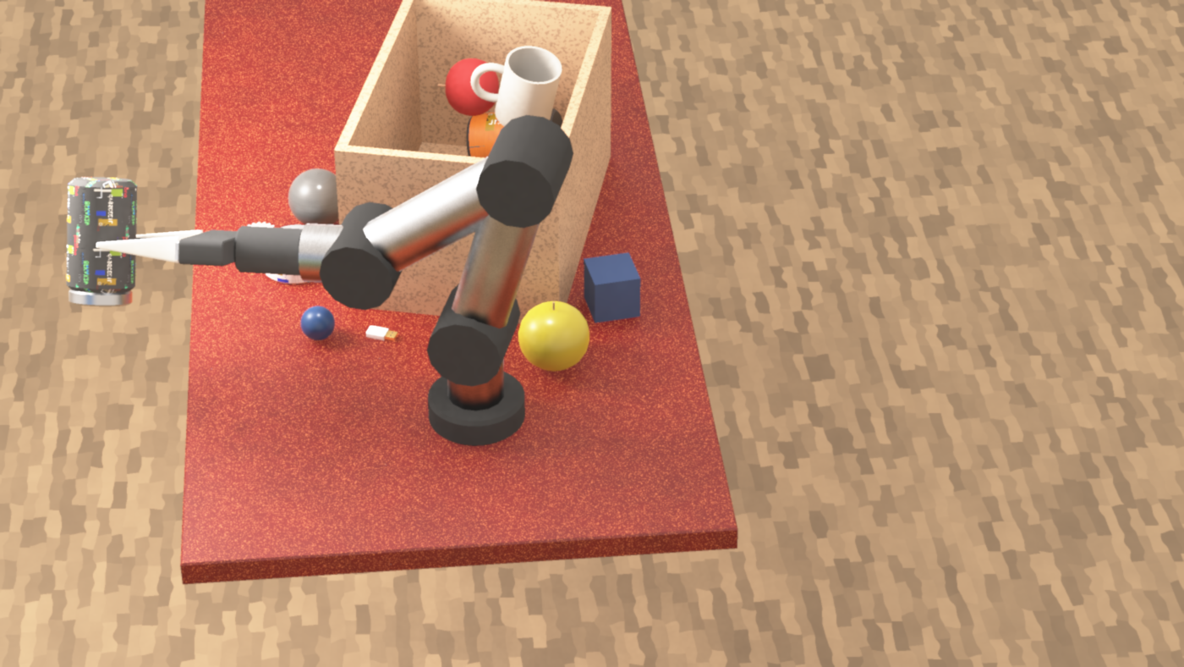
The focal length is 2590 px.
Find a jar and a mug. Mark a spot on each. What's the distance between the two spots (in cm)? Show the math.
Jar: pixel (92, 225), depth ≈ 284.6 cm
Mug: pixel (523, 84), depth ≈ 310.7 cm
Difference in the image plane ≈ 50.0 cm
Depth difference = 310.7 − 284.6 = 26.1 cm
Straight-line distance = √(difference in the image plane² + depth difference²) = √(50.0² + 26.1²) = 56.4 cm
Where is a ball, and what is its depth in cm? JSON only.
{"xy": [317, 322], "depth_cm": 300.7}
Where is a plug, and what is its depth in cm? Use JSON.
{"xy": [380, 333], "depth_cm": 303.2}
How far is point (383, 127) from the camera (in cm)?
314.3
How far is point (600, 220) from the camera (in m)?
3.236
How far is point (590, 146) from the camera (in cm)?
316.5
